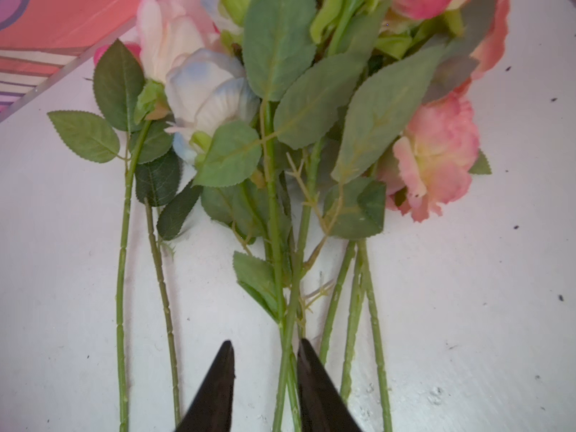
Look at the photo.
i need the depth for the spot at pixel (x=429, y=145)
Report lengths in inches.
approximately 4.9 inches
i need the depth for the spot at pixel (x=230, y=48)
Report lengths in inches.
approximately 6.1 inches
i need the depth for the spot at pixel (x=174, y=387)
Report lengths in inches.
approximately 6.8 inches
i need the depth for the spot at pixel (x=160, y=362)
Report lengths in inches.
approximately 7.0 inches
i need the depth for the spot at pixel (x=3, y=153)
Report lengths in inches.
approximately 8.7 inches
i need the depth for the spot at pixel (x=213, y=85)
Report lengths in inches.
approximately 5.7 inches
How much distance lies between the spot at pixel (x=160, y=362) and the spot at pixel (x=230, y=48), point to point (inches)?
approximately 8.7 inches
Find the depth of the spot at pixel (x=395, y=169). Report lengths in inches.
approximately 5.4 inches
